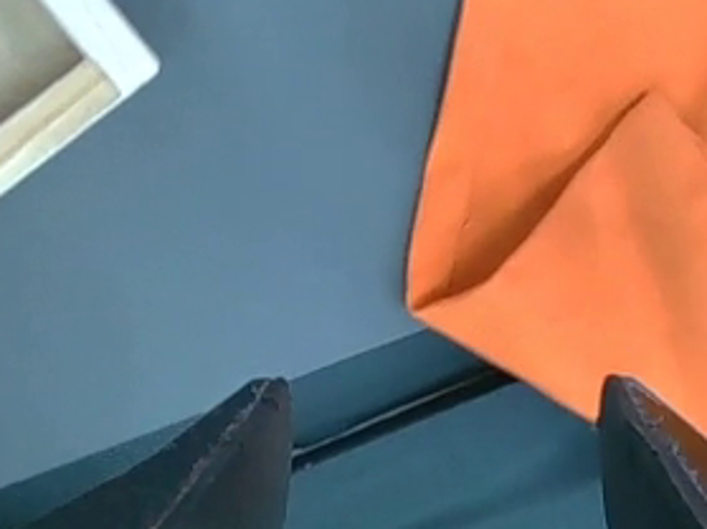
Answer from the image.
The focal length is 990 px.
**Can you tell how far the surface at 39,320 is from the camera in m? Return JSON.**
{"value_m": 0.378}

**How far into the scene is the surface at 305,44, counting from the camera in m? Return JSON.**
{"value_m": 0.387}

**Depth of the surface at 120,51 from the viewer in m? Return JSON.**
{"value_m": 0.320}

